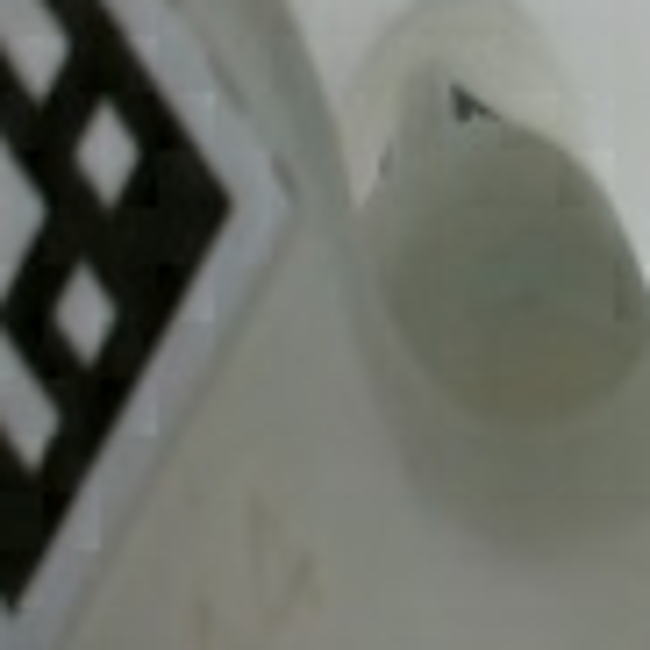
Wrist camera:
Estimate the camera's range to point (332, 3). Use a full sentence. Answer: The camera is separated from point (332, 3) by 17.8 cm.
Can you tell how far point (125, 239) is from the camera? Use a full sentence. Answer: From where the picture was taken, point (125, 239) is about 6.4 cm away.
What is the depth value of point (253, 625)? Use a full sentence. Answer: From where the picture was taken, point (253, 625) is about 6.9 cm away.
